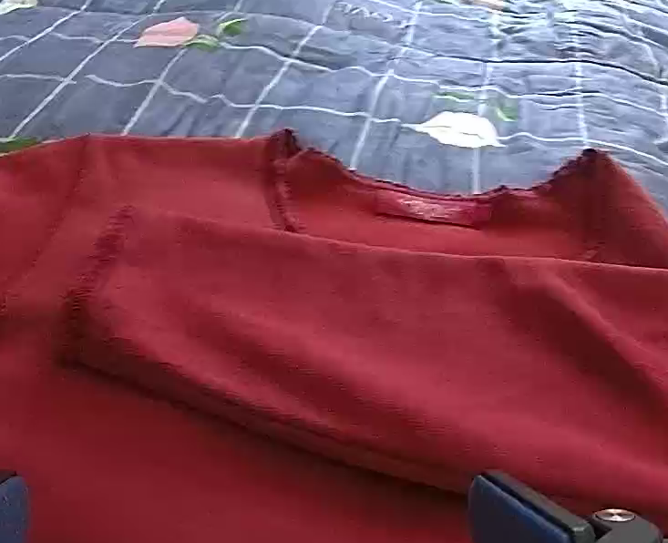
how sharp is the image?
a bit soft and grainy
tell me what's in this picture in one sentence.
a red top with a sleeve folded across it lies on a grey-blue checked bedspread with a floral print, with the gripper's tips showing at the bottom.
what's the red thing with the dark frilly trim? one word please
sweater
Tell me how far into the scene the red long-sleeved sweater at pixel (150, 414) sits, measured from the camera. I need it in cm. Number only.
22.4
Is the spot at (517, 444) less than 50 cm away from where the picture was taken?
yes
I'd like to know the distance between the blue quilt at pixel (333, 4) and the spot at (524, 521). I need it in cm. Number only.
51.0
